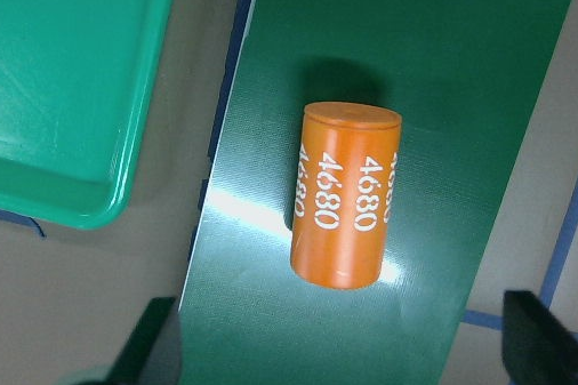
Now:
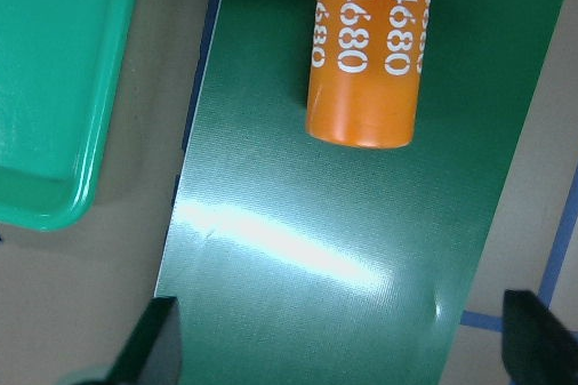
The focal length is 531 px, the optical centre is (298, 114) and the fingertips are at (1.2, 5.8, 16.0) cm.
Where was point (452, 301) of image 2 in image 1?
[450, 309]
